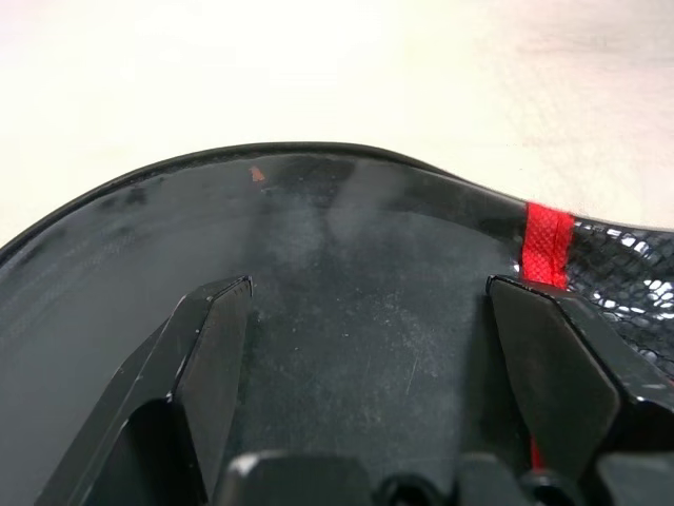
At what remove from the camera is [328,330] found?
4.11 inches

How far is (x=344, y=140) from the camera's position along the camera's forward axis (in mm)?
157

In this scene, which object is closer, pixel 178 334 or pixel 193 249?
pixel 178 334

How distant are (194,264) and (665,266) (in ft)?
0.404

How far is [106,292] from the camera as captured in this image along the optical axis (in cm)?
11.3

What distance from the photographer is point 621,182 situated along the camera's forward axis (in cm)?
13.5

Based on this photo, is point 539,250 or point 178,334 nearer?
point 178,334

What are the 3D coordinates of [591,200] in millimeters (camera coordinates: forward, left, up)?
(132, -82, 17)

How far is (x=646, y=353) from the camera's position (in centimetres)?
9.4

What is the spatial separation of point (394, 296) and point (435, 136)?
0.075 m

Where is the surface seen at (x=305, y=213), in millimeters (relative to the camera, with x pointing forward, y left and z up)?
(123, 9, 12)

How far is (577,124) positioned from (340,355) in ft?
0.413

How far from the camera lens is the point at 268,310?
10.8 centimetres

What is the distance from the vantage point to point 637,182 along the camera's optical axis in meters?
0.135

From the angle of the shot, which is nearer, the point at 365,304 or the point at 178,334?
the point at 178,334

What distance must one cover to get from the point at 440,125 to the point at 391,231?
6.2 centimetres

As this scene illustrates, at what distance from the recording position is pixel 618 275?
10.3 centimetres

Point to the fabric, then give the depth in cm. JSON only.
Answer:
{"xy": [348, 211], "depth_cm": 12.2}
